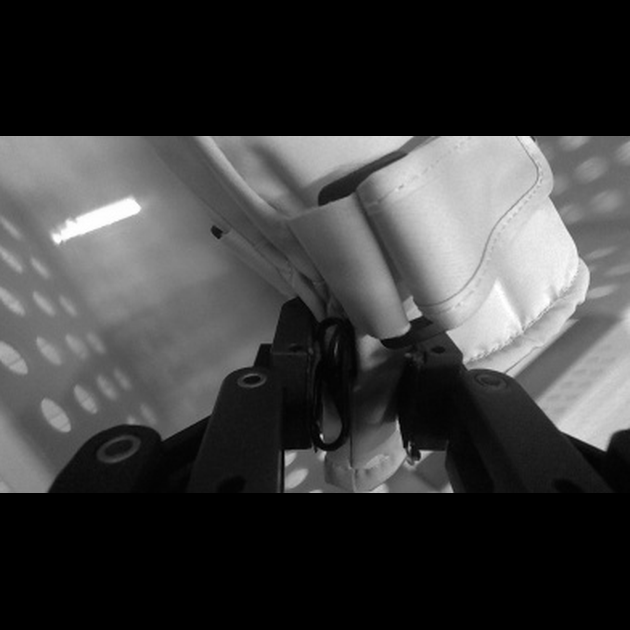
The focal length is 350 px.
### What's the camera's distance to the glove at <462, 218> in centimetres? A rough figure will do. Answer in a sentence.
From where the picture was taken, the glove at <462, 218> is about 7 cm away.

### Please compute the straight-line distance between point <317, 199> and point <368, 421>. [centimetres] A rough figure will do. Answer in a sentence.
The distance from point <317, 199> to point <368, 421> is 5 cm.

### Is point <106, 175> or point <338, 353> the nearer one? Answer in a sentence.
Of point <106, 175> and point <338, 353>, the one in front from the camera's view is point <338, 353>.

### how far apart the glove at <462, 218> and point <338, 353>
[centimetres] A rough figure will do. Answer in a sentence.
The real-world distance between the glove at <462, 218> and point <338, 353> is approximately 4 cm.

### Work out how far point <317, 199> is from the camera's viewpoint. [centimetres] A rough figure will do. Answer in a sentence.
Point <317, 199> sits 7 cm from the camera.

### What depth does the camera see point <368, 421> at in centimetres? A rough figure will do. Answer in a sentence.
In camera coordinates, point <368, 421> has a depth of 9 cm.

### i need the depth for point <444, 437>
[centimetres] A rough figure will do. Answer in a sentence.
From where the picture was taken, point <444, 437> is about 8 cm away.

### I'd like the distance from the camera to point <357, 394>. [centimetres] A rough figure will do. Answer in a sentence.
Relative to the camera, point <357, 394> sits at a depth of 9 cm.

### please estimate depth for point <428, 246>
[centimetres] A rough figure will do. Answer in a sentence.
The scene depth at point <428, 246> is 7 cm.

